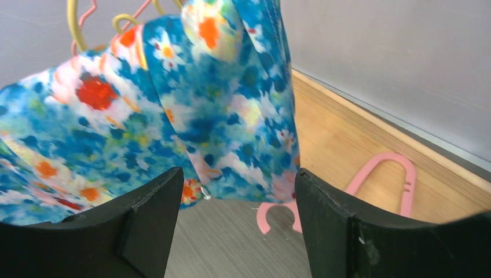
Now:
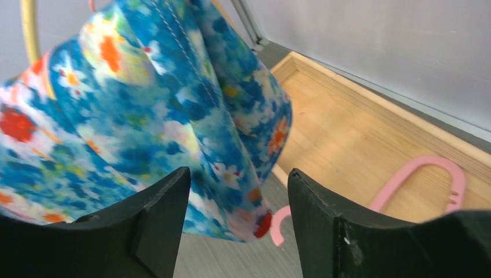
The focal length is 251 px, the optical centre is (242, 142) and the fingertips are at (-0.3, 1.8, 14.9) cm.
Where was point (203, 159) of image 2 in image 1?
[262, 130]
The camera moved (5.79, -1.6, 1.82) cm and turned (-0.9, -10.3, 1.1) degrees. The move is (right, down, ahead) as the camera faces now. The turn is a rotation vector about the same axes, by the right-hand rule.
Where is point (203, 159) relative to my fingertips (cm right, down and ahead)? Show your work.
In image 1: (262, 130)
Lens distortion: small
With the camera's turn undone = (262, 130) rotated by (0.9, 10.3, -1.1) degrees = (308, 125)
Shift in x = 308 - 203 = 105 px
Pixels from centre = 308 - 242 = 66 px
Depth = (focal length × move right - pixels from centre × move ahead) / shift = (251 × 5.79 - 66 × 1.82) / 105 = (1453.29 - 120.12) / 105 = 1333.17 / 105 = 12.7 cm
Right of the camera = (x - centre x) × depth / focal length = (203 - 242) × 12.7 / 251 = -2.0 cm
Down from the camera = (y - centre y) × depth / focal length = (159 - 142) × 12.7 / 251 = 0.9 cm
From the fingertips = (right, down, depth) - fingertips = (-2.0, 0.9, 12.7) - (-0.3, 1.8, 14.9) = (-1.7, -0.9, -2.2) cm
If I closed now, would that point be between the fingertips? no
